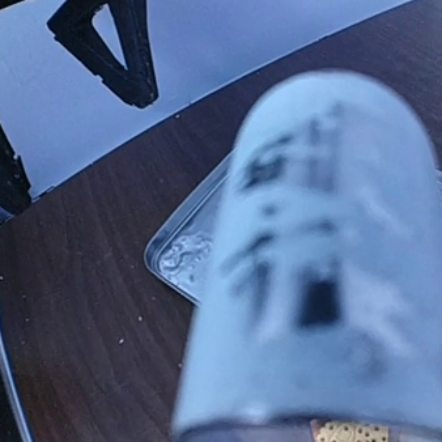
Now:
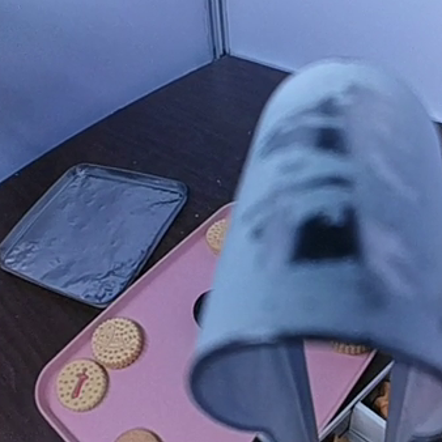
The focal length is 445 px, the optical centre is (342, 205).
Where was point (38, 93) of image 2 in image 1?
[213, 6]
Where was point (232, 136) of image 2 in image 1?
out of view
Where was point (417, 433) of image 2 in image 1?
on the gripper
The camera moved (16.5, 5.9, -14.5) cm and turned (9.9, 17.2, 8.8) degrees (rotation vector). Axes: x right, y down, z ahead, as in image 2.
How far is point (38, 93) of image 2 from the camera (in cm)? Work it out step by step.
Same point in image 1: (213, 6)
Lens distortion: too large to triangulate
Estimated depth: about 55.5 cm
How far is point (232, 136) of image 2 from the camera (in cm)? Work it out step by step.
Same point in image 1: out of view, so can't triangulate
Estimated depth: about 59.2 cm
